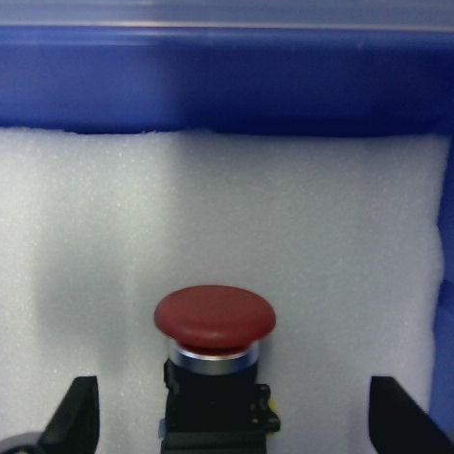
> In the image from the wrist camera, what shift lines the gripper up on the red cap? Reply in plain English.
Aiming the tool tip at the red cap without moving forward requires 0.4in left and 1.3in up.
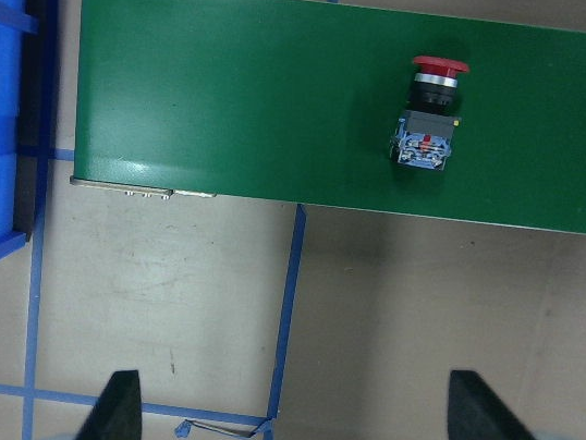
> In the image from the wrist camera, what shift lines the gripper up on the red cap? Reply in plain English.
Aiming the tool tip at the red cap without moving forward requires 4.3in right and 5.1in up.
